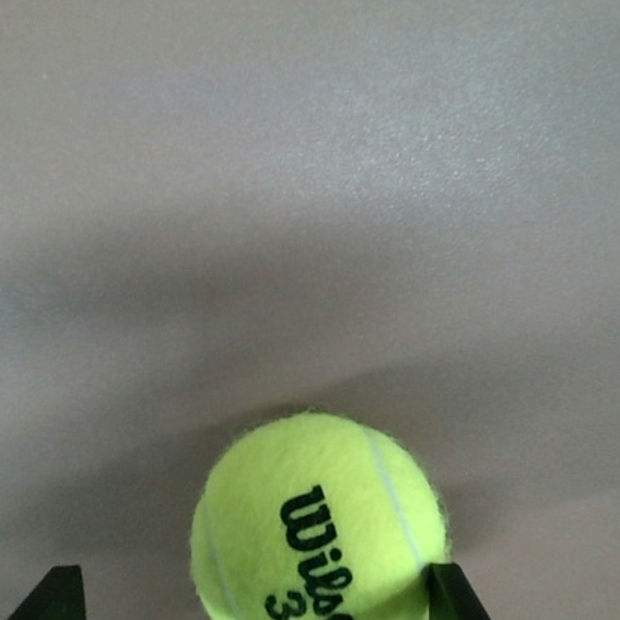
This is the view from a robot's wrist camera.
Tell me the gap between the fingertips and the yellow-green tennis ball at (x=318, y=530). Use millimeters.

Around 36 mm.

